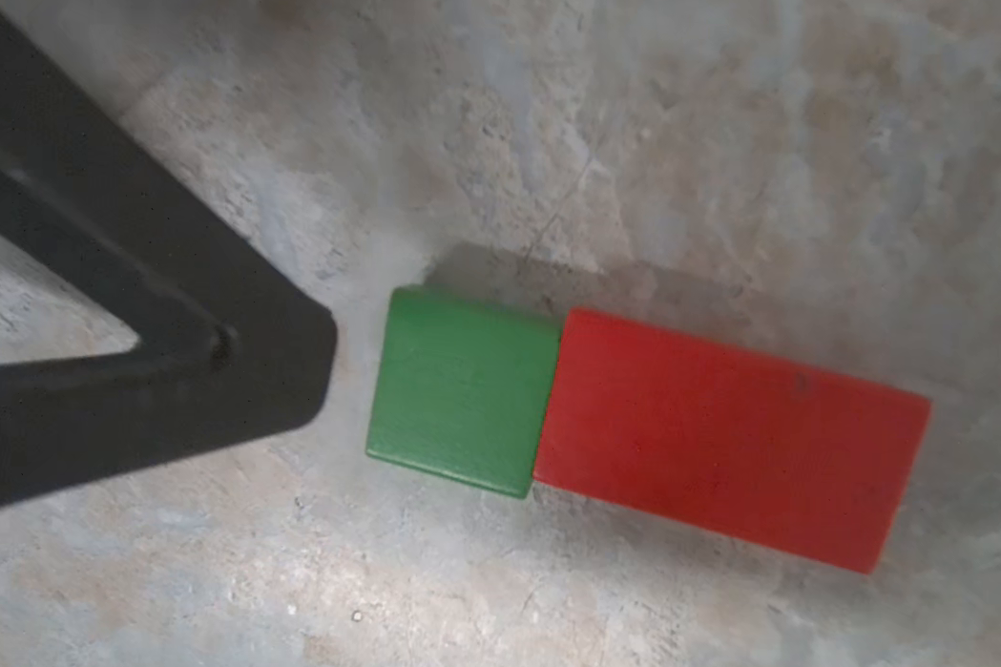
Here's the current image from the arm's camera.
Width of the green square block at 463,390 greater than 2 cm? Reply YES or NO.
YES.
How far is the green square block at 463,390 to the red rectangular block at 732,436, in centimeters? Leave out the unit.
4.7
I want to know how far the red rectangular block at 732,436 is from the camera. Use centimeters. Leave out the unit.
10.9
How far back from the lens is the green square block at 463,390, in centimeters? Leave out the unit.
11.4
